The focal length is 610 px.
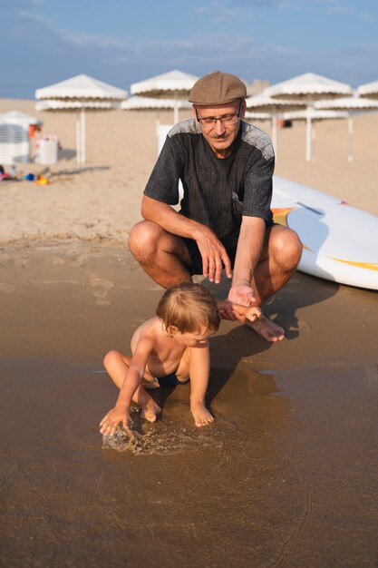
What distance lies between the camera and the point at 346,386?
2.59 metres

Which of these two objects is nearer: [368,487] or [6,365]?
[368,487]

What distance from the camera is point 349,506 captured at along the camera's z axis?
1.70 m

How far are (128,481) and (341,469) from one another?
26.4 inches

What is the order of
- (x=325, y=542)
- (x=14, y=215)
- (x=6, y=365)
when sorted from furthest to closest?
1. (x=14, y=215)
2. (x=6, y=365)
3. (x=325, y=542)

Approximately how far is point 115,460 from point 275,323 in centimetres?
168

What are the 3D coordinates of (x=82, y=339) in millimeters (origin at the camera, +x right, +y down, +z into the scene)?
(-549, 286, 3109)

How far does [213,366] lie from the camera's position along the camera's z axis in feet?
9.29

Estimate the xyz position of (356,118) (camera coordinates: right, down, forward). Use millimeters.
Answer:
(11876, -11715, 42875)

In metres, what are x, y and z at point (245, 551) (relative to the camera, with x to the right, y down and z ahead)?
(0.14, 0.66, 1.50)

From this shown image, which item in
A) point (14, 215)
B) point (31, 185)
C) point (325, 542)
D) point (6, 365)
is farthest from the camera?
point (31, 185)

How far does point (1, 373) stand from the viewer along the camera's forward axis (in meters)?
2.66

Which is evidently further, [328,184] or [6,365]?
[328,184]

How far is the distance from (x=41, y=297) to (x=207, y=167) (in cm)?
144

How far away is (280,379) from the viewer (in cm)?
268

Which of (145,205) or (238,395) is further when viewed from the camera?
(145,205)

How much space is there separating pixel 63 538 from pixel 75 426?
66cm

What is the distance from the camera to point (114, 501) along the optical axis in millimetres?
1708

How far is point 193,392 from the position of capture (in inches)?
91.9

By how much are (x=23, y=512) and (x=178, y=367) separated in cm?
102

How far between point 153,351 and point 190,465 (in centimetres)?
59

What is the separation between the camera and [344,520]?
1.63 metres

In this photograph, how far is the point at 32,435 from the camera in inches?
82.8
